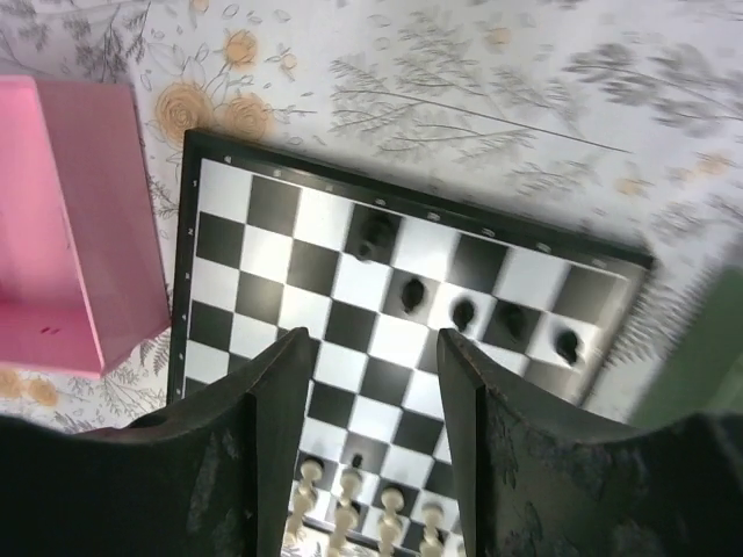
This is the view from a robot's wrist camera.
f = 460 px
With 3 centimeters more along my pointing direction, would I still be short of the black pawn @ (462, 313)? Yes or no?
Yes
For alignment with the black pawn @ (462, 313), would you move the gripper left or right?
right
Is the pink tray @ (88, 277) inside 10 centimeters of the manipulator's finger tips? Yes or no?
No
